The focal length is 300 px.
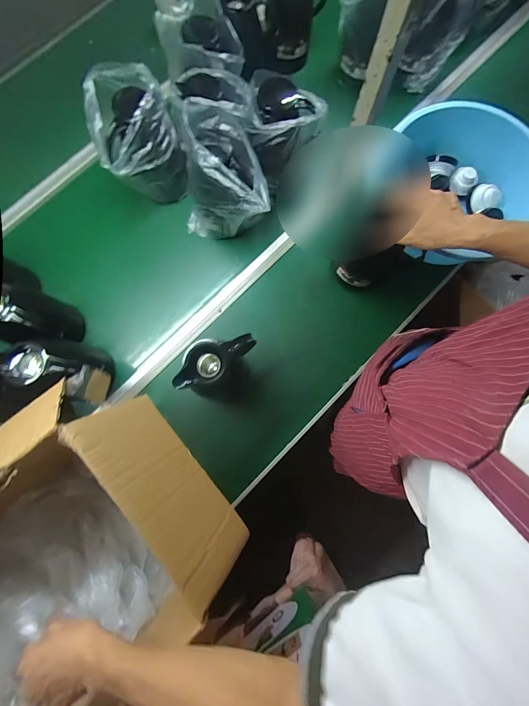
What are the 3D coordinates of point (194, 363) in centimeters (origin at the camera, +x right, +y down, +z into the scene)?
(-12.2, 1.8, 52.8)

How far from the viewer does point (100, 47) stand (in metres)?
0.795

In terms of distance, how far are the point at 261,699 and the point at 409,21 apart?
76.5 centimetres

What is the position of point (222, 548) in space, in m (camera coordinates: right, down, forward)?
(-0.061, 0.281, 0.435)

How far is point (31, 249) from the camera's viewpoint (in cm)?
76.6

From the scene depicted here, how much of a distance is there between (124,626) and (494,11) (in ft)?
5.038

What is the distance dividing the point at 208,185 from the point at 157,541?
23.46 inches

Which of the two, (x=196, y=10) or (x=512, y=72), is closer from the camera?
(x=196, y=10)

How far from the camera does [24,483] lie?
472 millimetres

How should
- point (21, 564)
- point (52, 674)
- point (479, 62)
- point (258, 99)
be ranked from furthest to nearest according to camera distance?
point (479, 62) > point (258, 99) > point (21, 564) > point (52, 674)

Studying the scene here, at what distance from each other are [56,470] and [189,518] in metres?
0.256

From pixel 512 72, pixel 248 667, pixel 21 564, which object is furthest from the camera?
pixel 512 72

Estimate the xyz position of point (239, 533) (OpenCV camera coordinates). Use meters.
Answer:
(-0.039, 0.280, 0.469)

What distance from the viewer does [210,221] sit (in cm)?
68.5

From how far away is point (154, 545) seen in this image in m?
0.376

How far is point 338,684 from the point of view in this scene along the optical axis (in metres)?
0.203

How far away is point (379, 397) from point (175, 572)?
37.7 cm

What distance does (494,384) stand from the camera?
0.241m

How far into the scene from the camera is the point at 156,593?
54.2cm

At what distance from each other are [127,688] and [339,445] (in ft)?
1.609

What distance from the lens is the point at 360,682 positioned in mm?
188

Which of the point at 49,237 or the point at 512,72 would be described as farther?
the point at 512,72

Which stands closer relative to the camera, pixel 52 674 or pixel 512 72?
pixel 52 674
